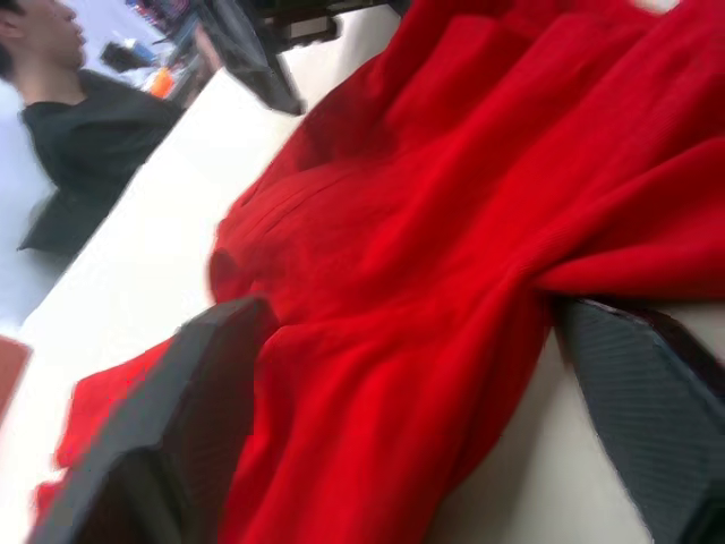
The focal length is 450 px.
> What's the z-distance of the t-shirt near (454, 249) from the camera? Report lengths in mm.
112 mm
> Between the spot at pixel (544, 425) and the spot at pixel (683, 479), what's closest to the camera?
the spot at pixel (683, 479)
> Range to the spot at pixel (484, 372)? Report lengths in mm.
82 mm
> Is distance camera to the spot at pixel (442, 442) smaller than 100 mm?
yes
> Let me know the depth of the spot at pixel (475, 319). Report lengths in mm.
84 mm
